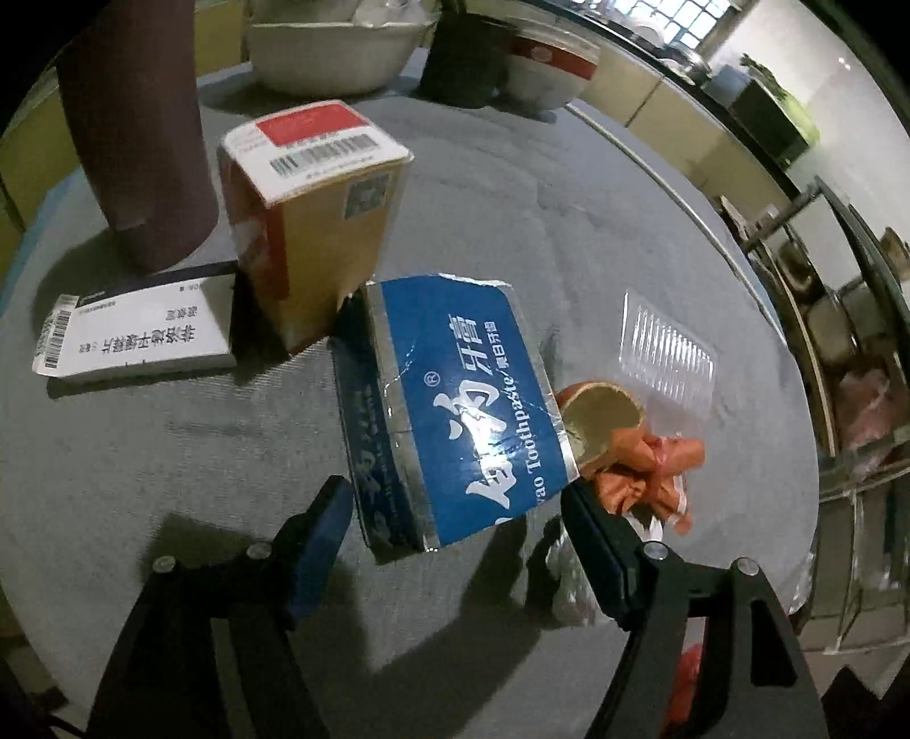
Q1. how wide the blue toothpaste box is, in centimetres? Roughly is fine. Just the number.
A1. 8

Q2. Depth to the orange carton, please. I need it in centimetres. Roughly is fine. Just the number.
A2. 7

